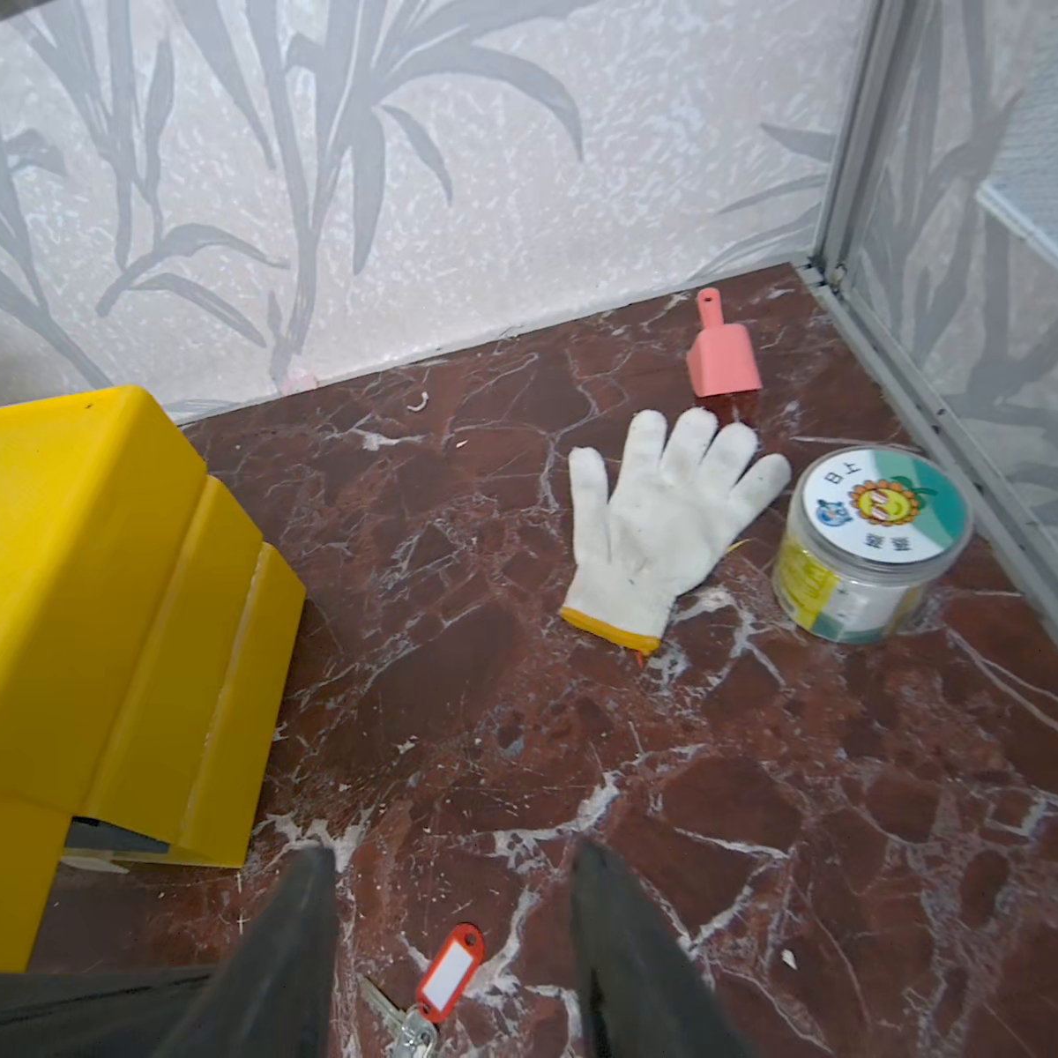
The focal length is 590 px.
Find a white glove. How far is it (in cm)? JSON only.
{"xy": [655, 538], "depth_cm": 45.1}
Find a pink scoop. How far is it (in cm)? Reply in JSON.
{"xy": [719, 358], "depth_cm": 50.8}
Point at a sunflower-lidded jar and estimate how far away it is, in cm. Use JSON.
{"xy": [878, 512], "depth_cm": 33.3}
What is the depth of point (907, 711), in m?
0.354
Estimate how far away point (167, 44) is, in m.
0.473
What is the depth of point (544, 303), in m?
0.656
